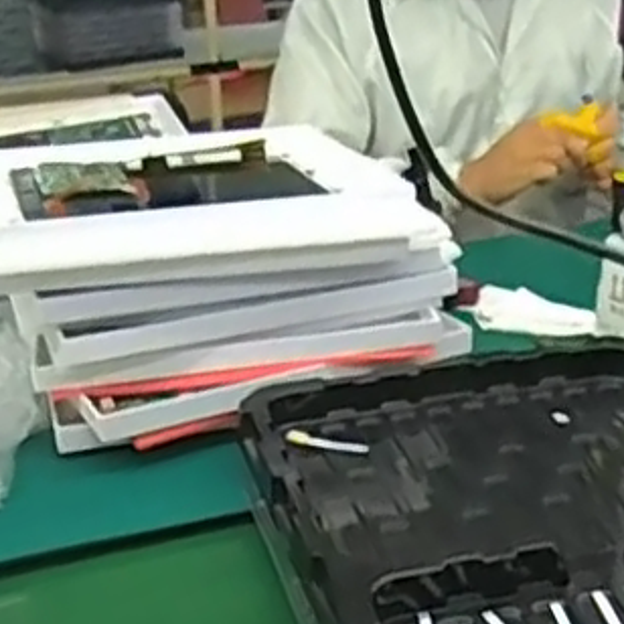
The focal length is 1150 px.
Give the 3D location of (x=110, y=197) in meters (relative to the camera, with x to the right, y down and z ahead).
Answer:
(-0.150, -0.085, 0.854)

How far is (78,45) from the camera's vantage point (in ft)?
9.014

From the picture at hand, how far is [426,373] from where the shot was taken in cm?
81.1

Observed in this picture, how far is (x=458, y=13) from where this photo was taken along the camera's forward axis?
4.442 ft

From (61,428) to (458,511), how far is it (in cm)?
29.4

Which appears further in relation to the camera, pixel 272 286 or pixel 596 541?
pixel 272 286

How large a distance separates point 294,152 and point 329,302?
0.209 m

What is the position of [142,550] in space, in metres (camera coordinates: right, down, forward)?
(-0.105, 0.148, 0.705)

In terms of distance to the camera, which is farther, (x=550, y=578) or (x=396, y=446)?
(x=396, y=446)

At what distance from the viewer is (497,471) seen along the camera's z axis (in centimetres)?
71.9

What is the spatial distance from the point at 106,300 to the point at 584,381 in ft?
1.125

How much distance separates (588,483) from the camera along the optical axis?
2.313ft

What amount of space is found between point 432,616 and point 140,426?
0.958ft

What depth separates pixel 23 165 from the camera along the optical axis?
0.945 metres

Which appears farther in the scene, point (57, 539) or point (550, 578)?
point (57, 539)

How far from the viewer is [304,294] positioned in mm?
832

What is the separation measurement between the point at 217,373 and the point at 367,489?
0.175 meters

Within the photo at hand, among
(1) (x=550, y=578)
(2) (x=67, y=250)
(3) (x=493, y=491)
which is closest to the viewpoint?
(1) (x=550, y=578)

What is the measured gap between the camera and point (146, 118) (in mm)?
1264

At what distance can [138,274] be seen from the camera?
800 mm

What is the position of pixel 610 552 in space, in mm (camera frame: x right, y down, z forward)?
(162, 131, 629)

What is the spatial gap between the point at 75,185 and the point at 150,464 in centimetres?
23.7

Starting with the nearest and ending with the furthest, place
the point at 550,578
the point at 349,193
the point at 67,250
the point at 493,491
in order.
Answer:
the point at 550,578
the point at 493,491
the point at 67,250
the point at 349,193
